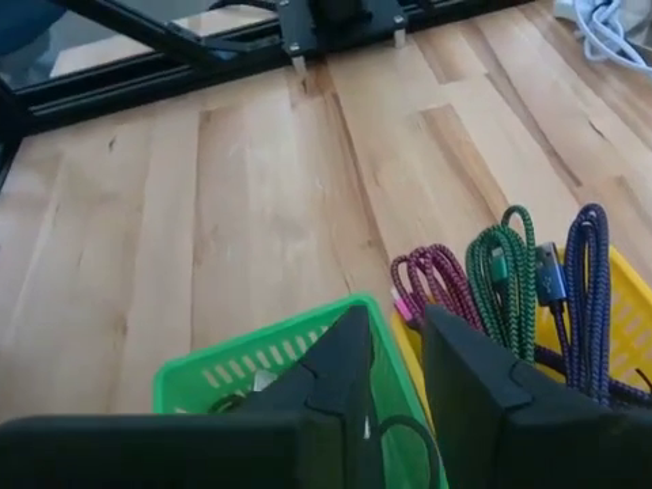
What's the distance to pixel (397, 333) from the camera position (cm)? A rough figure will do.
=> The range from the camera to pixel (397, 333) is 20 centimetres.
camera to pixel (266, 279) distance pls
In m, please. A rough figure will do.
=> The estimated depth of pixel (266, 279) from the camera is 0.31 metres.
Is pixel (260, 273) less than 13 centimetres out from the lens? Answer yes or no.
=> no
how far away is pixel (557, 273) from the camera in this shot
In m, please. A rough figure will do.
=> The range from the camera to pixel (557, 273) is 0.19 metres.
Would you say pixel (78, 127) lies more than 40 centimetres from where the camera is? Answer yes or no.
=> yes
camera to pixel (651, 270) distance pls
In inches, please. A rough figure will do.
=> From the viewpoint of this photo, pixel (651, 270) is 10 inches away.
